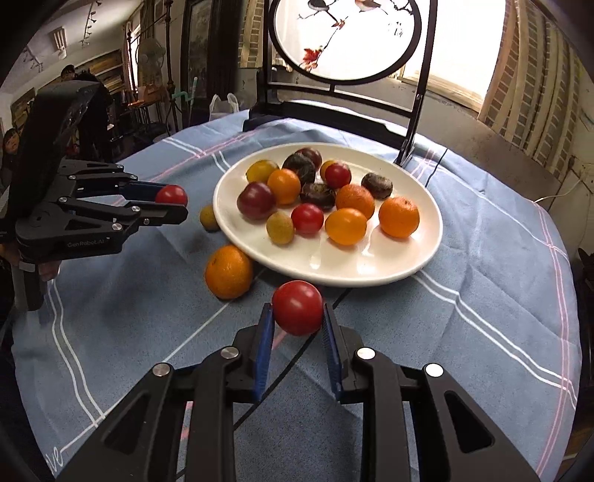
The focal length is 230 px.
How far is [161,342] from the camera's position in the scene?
150mm

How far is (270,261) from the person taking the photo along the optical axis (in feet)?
0.54

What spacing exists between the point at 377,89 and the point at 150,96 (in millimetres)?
2571

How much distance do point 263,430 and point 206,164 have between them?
348 millimetres

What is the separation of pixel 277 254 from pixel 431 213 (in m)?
0.18

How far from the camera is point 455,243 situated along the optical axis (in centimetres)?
24.3

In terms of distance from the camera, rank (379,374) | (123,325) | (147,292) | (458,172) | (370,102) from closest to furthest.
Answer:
(379,374) → (123,325) → (147,292) → (370,102) → (458,172)

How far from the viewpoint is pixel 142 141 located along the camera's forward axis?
87.43 inches

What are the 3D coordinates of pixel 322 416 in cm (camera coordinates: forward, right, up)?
(12.4, 1.6, -11.1)

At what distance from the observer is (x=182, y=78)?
51.16 inches

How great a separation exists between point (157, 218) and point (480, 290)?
1.066 feet

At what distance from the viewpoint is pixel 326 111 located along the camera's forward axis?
403mm

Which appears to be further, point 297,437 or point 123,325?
point 123,325

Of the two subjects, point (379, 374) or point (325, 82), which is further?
point (325, 82)

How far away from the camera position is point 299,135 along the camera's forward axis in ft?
1.36

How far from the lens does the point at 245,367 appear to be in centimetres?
7.3

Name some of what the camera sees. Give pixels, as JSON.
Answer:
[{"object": "small yellow-green fruit", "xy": [209, 218]}]

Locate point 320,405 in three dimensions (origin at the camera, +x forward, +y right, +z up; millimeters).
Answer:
(130, 15, -104)
